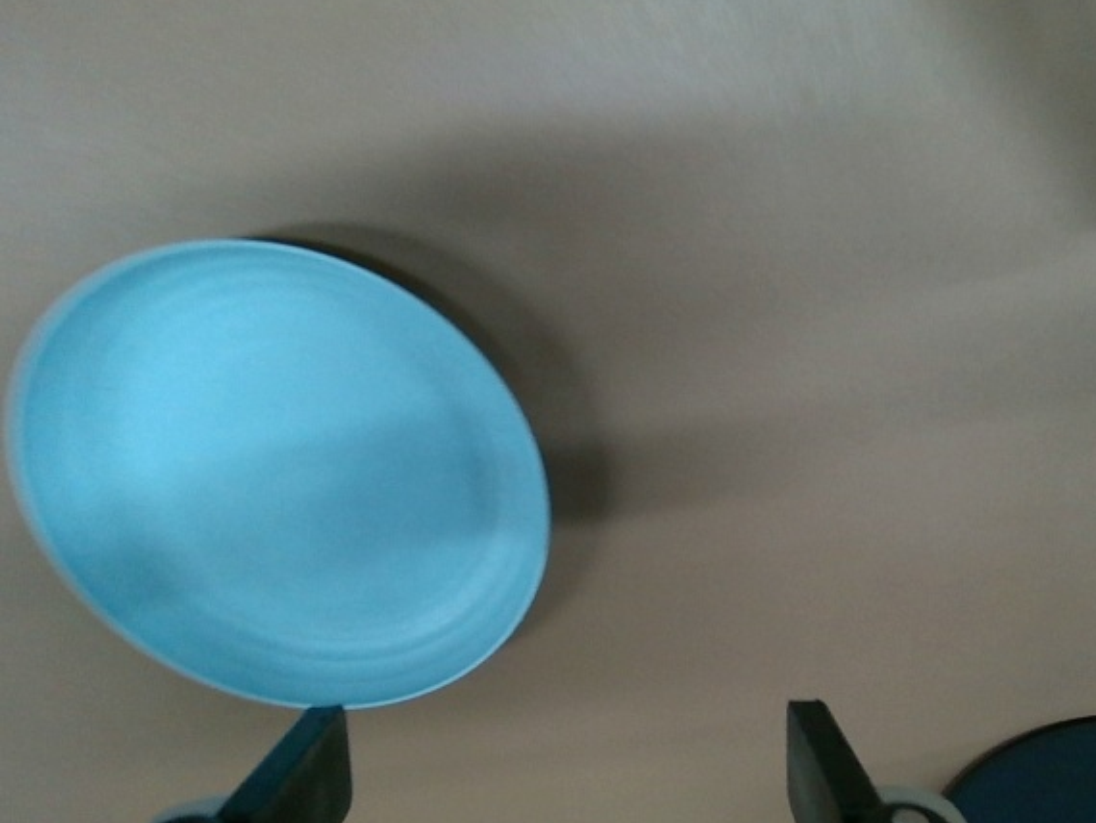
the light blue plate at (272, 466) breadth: 8 inches.
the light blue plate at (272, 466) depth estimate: 12 inches.
